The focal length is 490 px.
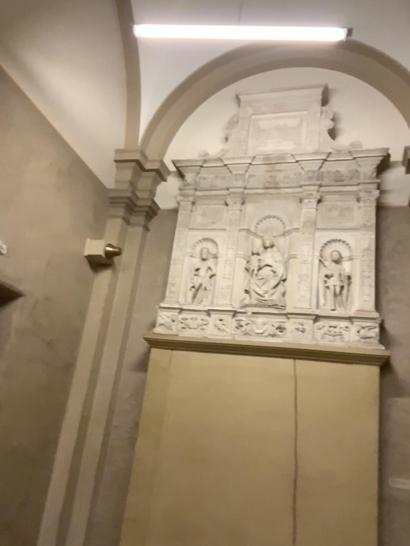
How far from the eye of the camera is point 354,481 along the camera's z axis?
13.0ft

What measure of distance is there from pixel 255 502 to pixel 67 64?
4301 millimetres

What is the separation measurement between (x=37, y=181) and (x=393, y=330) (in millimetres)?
3403

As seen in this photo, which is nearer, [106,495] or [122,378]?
[106,495]

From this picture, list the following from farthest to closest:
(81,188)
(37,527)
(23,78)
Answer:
(81,188) → (37,527) → (23,78)

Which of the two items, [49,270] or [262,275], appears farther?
[262,275]

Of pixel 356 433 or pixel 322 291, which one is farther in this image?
pixel 322 291

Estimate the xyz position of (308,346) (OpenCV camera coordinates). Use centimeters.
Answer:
(93, 67, 439)

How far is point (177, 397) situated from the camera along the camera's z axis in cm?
461

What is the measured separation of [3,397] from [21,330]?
0.55 m

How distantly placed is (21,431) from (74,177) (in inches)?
94.0

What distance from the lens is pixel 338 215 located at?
495 centimetres

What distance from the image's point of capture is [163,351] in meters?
4.79

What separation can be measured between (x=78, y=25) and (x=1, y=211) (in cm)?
221

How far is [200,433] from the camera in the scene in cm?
443

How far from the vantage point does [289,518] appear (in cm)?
399

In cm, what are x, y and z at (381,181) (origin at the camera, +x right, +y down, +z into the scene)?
(174, -90, 480)

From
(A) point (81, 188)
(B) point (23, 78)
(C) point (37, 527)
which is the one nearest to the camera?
(B) point (23, 78)

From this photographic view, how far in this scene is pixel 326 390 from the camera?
4.28 m

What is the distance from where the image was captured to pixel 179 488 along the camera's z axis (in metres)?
4.30

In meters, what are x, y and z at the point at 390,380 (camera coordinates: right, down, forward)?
(1.63, 0.95, 4.26)

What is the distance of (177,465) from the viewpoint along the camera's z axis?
4378 millimetres

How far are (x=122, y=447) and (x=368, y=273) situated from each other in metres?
2.92
